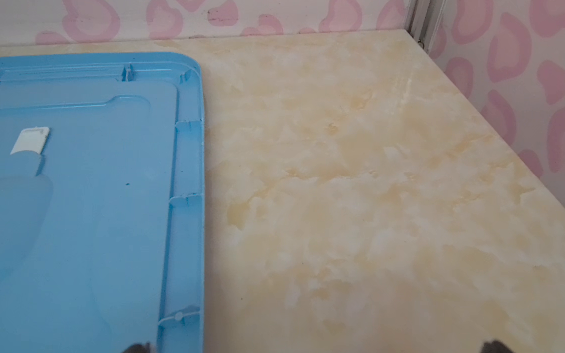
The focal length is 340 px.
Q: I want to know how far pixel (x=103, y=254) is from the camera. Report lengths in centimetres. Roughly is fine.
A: 20
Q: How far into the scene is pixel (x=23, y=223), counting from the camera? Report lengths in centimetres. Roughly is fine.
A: 22
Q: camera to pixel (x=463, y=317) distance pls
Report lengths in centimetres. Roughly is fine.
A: 18
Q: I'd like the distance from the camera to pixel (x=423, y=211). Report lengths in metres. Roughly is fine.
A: 0.23
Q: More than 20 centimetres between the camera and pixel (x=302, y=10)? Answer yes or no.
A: Yes
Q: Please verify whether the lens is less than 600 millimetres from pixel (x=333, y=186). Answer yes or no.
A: Yes
